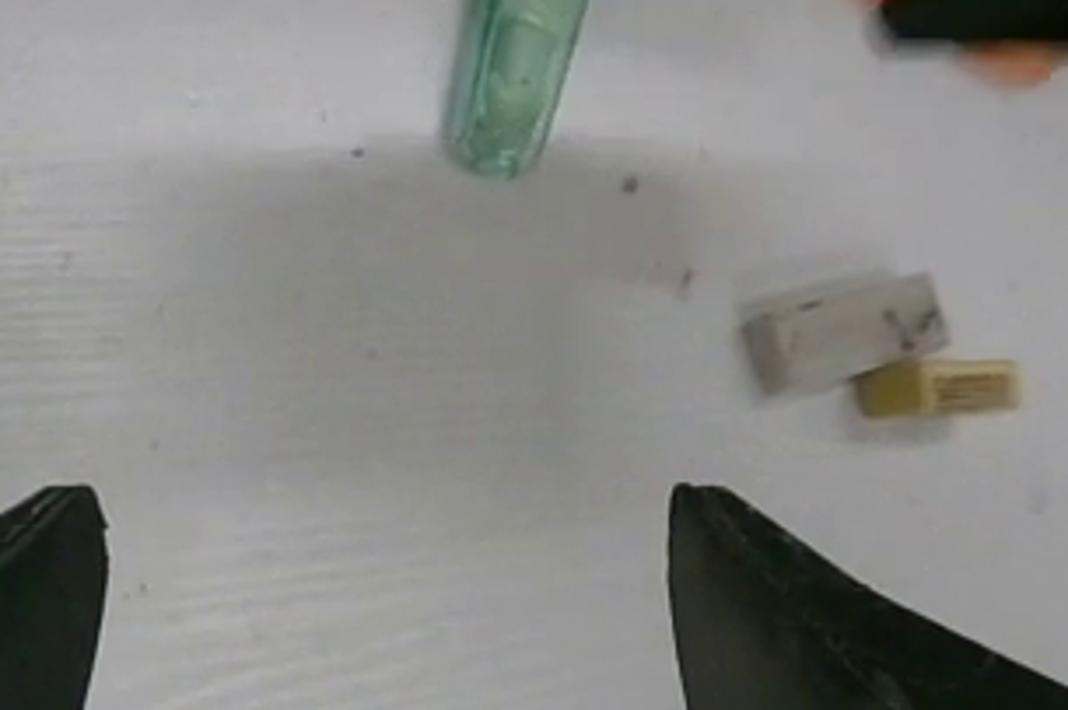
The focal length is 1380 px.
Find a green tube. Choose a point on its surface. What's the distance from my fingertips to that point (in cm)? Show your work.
Where the fingertips would meet: at (376, 515), depth ≈ 14.9 cm
Green tube: at (526, 61), depth ≈ 32.0 cm
Forward = object depth - fingertip depth = 32.0 - 14.9 = 17.1 cm
Right of the fingertips ≈ 2.8 cm
Down from the fingertips ≈ -8.8 cm
Distance = √(forward² + right² + down²) = √(17.1² + 2.8² + (-8.8)²) = 19.4 cm
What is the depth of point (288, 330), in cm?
29.2
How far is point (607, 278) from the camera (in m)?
0.327
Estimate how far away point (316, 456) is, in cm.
28.9
